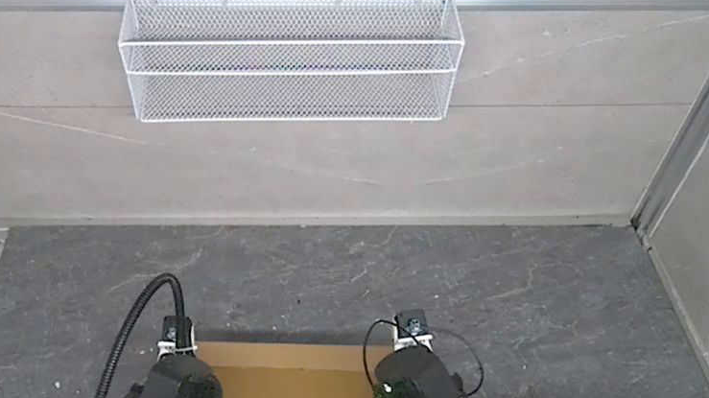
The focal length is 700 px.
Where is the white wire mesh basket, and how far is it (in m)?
(178, 55), 0.919 m
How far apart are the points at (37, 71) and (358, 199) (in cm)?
56.0
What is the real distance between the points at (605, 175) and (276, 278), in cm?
60.1
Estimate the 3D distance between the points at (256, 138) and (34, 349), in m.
0.481
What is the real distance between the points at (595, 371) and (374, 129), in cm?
50.5
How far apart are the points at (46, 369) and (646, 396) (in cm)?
88.4
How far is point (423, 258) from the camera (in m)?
1.193
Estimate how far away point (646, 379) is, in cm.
103.9
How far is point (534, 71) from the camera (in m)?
1.051
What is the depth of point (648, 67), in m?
1.045
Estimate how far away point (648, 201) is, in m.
1.233
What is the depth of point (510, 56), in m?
1.029
